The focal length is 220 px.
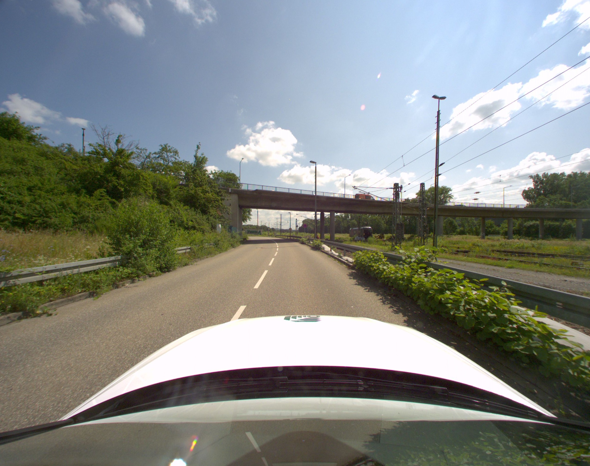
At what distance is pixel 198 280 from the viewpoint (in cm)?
728

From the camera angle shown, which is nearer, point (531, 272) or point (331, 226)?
point (531, 272)

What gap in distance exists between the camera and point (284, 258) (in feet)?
43.6

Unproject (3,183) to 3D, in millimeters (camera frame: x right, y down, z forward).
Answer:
(-17316, -2784, 12947)

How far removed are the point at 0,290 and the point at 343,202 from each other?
4294 centimetres

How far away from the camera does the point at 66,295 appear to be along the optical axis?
5258 millimetres

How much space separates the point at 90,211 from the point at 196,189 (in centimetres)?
987

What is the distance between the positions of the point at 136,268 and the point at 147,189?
16.1 metres

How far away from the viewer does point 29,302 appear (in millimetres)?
4456

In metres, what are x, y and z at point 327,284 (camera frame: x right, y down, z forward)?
(0.82, 1.52, 6.44)

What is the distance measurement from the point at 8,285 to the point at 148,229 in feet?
13.8

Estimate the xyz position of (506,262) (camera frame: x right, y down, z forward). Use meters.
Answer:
(10.92, 1.61, 11.60)

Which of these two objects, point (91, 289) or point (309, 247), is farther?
point (309, 247)

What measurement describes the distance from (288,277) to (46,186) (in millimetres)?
19372

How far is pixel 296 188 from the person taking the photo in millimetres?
37631

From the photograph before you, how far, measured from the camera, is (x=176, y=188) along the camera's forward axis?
24302 mm

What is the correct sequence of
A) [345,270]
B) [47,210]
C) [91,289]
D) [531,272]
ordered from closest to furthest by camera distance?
[91,289] < [345,270] < [531,272] < [47,210]

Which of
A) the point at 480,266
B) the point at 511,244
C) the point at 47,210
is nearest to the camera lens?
the point at 480,266

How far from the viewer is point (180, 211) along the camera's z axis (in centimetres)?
1739

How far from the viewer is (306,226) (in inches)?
1301

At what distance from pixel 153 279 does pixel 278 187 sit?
29.5 meters

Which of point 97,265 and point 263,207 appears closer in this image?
point 97,265

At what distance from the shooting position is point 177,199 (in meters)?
23.8
